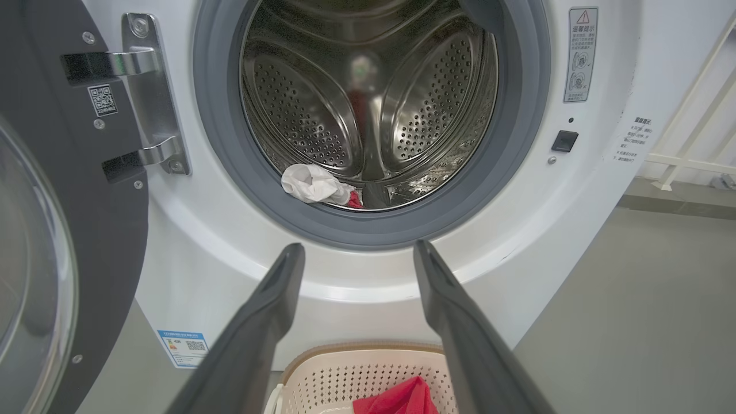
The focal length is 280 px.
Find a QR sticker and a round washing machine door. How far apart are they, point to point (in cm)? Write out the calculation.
QR sticker: pixel (102, 100), depth ≈ 19.4 cm
Round washing machine door: pixel (87, 218), depth ≈ 19.0 cm
Difference across the image ≈ 8.6 cm
Depth difference = 19.4 - 19.0 = 0.4 cm
Total distance = √(difference across the image² + depth difference²) = √(8.6² + 0.4²) = 8.6 cm
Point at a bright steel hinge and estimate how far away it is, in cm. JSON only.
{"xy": [150, 92], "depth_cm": 23.8}
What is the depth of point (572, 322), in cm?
73.9
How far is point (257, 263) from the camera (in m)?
0.362
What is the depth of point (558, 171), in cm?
30.7
